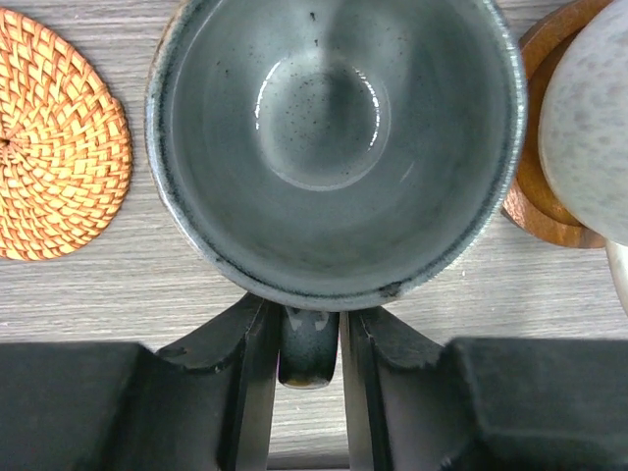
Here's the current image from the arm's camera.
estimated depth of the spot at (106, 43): 157mm
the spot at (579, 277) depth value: 197mm
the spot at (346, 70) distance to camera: 113mm
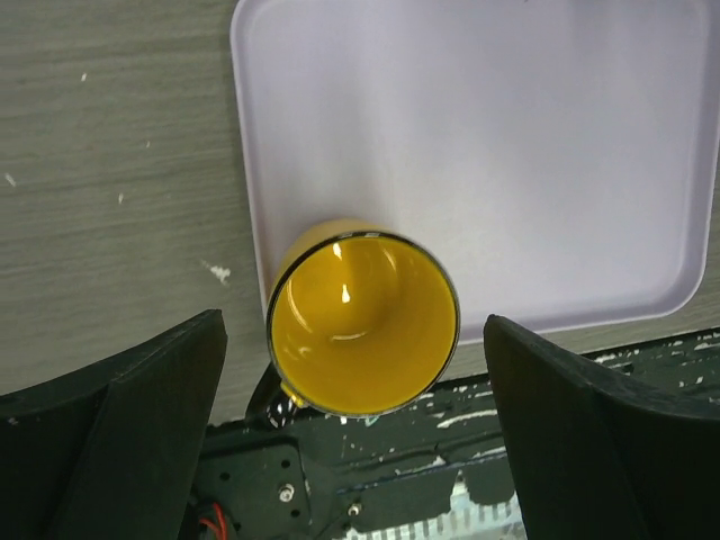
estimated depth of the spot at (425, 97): 263mm
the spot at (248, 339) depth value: 279mm
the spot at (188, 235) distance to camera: 260mm
